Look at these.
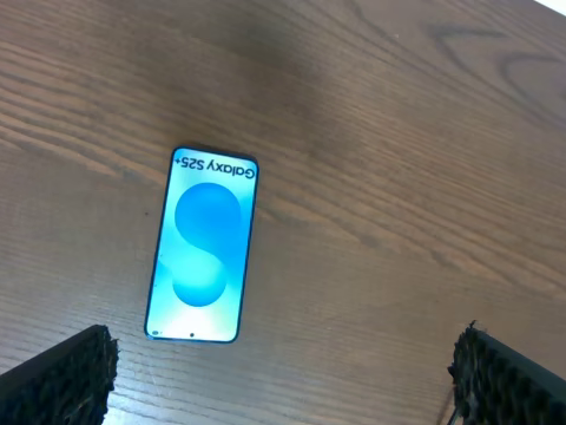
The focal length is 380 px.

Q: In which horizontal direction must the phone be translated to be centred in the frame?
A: right
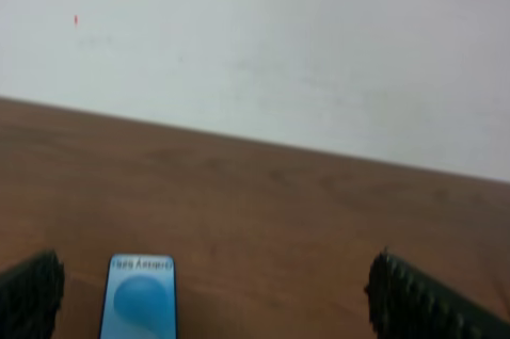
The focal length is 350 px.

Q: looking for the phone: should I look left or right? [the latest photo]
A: left
